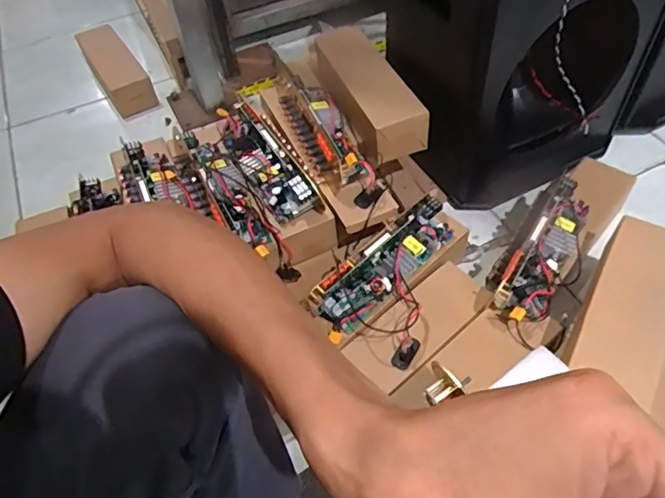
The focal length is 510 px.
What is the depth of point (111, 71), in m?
1.23
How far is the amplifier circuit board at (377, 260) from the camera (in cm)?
76.4
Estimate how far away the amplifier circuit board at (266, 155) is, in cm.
81.3
